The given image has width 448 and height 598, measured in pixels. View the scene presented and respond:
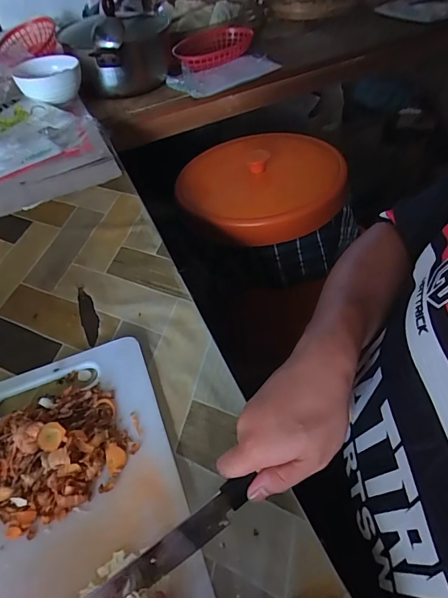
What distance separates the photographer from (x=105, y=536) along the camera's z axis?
1.019 ft

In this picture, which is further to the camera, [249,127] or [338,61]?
[249,127]

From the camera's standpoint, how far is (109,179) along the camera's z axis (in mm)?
668

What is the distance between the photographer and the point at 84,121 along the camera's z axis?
0.726 m

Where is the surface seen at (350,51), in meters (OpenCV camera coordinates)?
(0.321, -0.629, 1.013)

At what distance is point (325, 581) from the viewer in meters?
0.284

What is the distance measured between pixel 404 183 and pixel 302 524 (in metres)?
1.601

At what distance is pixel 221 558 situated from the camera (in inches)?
11.83

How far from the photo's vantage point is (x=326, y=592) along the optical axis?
279 millimetres

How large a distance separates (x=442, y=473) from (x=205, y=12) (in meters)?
1.131

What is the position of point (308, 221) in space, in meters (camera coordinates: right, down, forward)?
(0.146, -0.134, 0.692)

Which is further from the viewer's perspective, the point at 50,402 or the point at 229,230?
the point at 229,230

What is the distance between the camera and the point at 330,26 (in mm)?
1095

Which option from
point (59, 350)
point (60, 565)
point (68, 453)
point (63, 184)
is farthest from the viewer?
point (63, 184)

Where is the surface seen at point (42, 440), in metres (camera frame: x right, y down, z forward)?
(-0.158, 0.122, 0.346)

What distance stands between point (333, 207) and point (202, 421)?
0.481 meters

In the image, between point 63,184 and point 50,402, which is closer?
point 50,402

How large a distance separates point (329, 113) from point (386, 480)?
3.937 feet

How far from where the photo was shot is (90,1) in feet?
3.422

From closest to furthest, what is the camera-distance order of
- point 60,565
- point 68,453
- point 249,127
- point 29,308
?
point 60,565
point 68,453
point 29,308
point 249,127

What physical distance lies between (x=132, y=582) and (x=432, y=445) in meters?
0.223

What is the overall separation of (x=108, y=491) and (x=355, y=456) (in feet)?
0.676

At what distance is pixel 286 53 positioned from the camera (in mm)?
983
